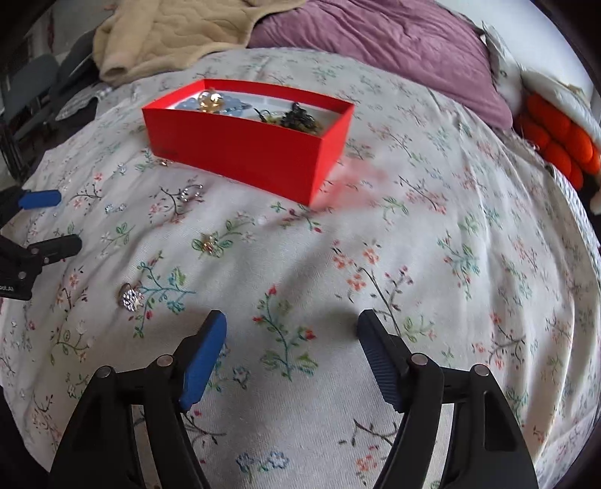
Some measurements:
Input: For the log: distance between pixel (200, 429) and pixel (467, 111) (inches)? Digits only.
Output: 23.2
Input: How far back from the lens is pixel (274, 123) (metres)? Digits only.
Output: 0.166
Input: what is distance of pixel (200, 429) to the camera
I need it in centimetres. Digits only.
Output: 8.0
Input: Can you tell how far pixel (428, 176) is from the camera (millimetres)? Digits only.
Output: 205
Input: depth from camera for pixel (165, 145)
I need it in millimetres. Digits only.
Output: 177
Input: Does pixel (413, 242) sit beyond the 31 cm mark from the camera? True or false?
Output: False.
